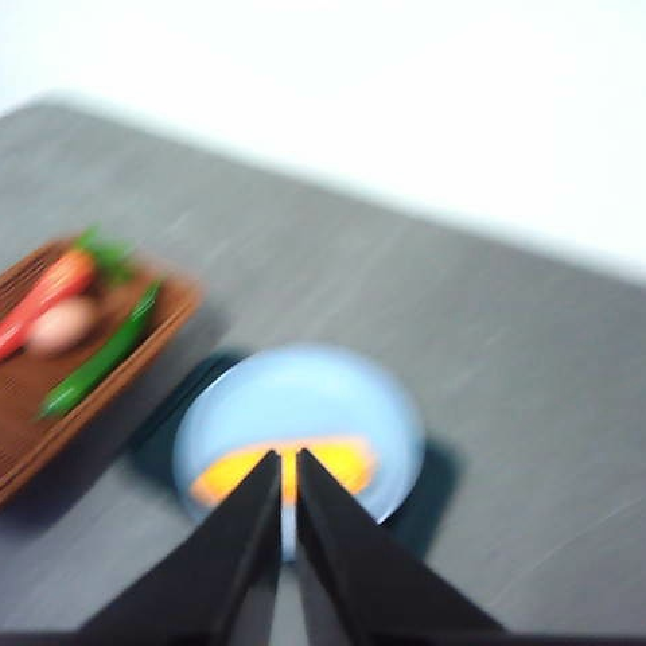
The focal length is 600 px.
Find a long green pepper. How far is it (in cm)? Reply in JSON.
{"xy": [81, 382], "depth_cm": 52.6}
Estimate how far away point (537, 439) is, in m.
0.56
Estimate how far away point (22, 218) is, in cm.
77.7
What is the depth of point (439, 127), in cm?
73.4
